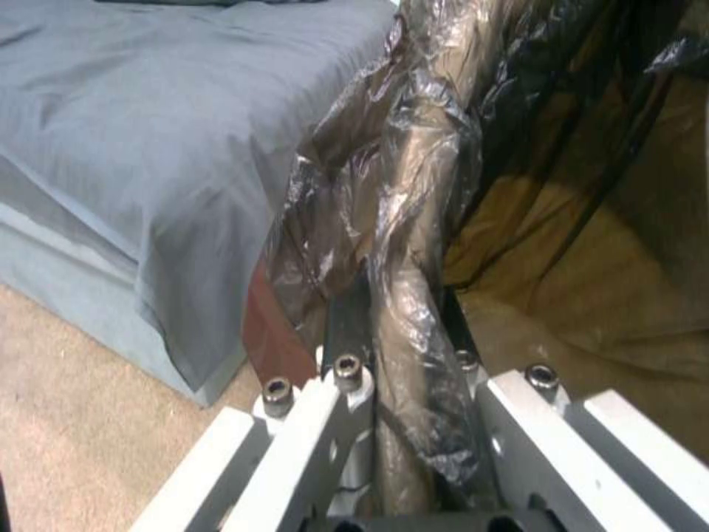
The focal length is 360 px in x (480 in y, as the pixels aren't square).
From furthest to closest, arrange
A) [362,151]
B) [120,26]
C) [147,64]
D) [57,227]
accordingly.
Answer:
[120,26] > [147,64] > [57,227] > [362,151]

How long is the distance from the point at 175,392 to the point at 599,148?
569mm

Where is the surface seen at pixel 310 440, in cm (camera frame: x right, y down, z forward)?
(-0.9, 2.8, 8.0)

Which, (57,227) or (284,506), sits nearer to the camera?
(284,506)

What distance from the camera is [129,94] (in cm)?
43.9

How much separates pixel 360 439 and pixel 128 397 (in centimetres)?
56.8

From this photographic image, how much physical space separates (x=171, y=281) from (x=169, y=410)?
266 millimetres

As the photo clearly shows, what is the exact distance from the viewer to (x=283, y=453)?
7.7 cm

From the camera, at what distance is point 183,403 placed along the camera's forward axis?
1.772 ft

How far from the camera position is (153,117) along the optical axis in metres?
0.398

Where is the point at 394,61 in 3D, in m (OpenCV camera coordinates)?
(0.017, -0.062, 0.142)

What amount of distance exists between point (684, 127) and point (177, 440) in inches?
22.15

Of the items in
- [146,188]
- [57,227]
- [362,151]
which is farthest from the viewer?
[57,227]

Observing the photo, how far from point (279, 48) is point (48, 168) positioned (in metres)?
0.350

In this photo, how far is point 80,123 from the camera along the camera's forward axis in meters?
0.385

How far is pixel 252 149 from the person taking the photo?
399 millimetres

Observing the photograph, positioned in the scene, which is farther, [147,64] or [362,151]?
[147,64]

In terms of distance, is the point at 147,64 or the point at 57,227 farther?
the point at 147,64

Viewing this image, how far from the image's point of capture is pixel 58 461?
18.95 inches

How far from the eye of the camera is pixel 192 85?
0.465 metres

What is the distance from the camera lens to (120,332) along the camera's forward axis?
526mm

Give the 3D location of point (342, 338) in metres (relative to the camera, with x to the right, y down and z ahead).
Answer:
(-0.002, 0.015, 0.112)

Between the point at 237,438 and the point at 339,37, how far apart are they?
66.4 centimetres
